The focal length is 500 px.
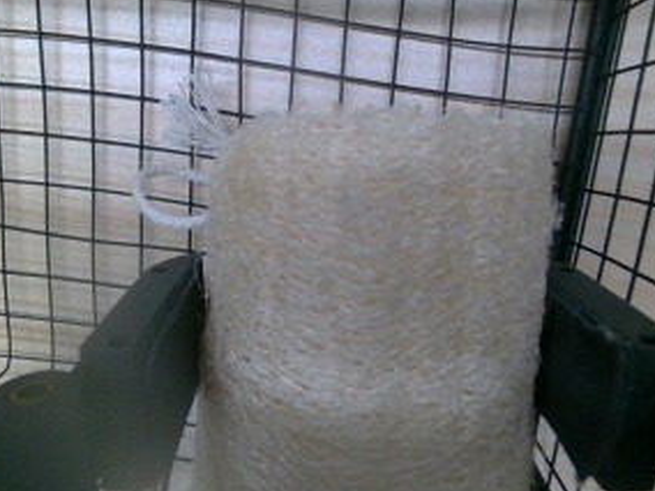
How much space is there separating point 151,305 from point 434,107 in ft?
0.276

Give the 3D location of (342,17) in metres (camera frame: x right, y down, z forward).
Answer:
(0.004, -0.055, 0.122)

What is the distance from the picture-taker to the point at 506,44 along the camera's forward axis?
0.121 meters

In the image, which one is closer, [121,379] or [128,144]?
[121,379]

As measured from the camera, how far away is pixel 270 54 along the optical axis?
12.5 centimetres

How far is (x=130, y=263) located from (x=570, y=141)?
0.119 m

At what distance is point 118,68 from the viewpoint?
0.417ft

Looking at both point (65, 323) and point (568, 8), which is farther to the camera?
point (65, 323)

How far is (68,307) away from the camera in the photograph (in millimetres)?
142

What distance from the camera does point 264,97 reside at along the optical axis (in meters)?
0.127

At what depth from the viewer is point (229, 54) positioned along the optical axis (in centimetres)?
12.5

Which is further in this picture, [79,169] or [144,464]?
[79,169]

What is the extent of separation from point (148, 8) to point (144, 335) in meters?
0.091

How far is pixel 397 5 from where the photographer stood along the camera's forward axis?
0.396ft

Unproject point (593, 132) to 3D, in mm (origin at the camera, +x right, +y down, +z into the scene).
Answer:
(63, -27, 121)

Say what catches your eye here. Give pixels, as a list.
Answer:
- cream-coloured loofah sponge (377, 328)

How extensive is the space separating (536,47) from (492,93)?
0.54 inches

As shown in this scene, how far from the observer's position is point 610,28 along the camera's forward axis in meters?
0.118
